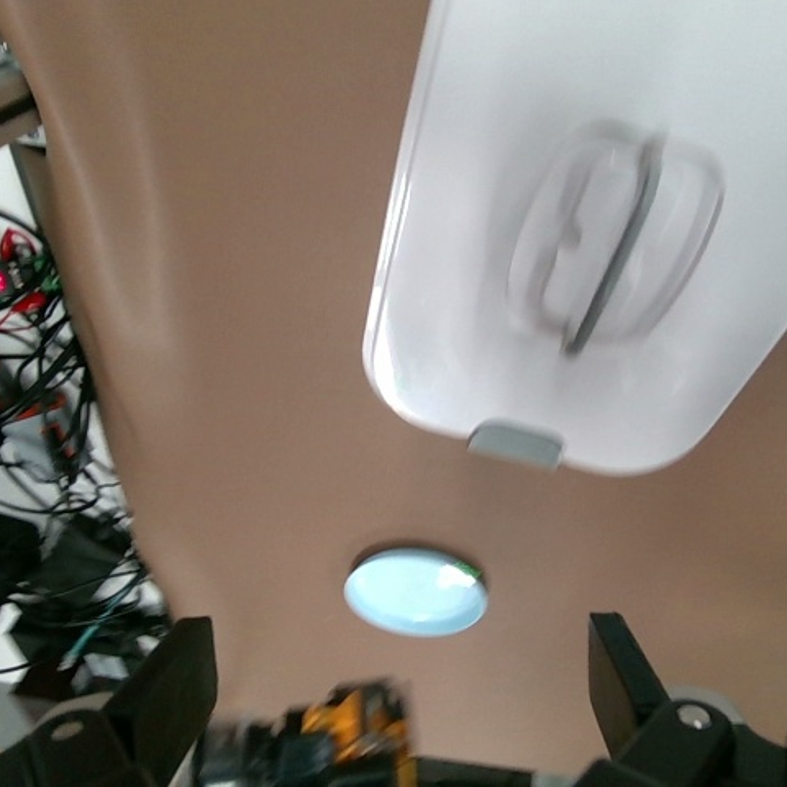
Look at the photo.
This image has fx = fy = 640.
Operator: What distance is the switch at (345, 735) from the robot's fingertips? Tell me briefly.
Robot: The switch at (345, 735) lies roughly 12 centimeters from the fingertips.
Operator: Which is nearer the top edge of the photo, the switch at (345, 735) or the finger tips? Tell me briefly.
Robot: The finger tips are nearer the top of the photo than the switch at (345, 735).
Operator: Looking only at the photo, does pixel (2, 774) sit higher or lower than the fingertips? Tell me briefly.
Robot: Pixel (2, 774) is lower in the photo.
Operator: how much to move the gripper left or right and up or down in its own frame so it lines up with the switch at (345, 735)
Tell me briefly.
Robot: Shift 3 centimeters left and 9 centimeters down.
